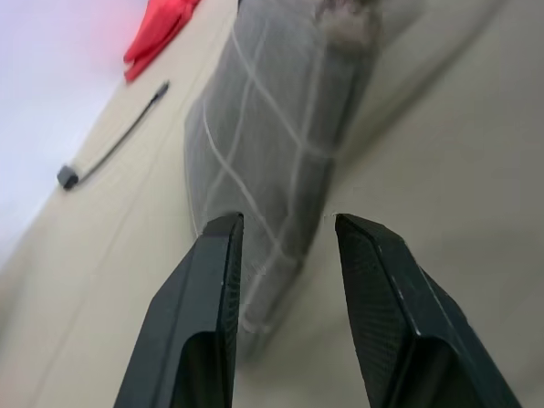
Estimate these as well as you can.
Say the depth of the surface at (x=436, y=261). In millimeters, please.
The surface at (x=436, y=261) lies at roughly 91 mm from the camera.
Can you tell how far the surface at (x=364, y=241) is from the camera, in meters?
The surface at (x=364, y=241) lies at roughly 0.08 m from the camera.
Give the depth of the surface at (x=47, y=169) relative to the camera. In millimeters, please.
The camera sees the surface at (x=47, y=169) at a depth of 584 mm.
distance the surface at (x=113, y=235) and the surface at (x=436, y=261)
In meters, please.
The surface at (x=113, y=235) and the surface at (x=436, y=261) are 0.27 m apart.
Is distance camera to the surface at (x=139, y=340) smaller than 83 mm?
yes
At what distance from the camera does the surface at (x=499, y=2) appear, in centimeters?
Looking through the camera, the surface at (x=499, y=2) is about 14 cm away.
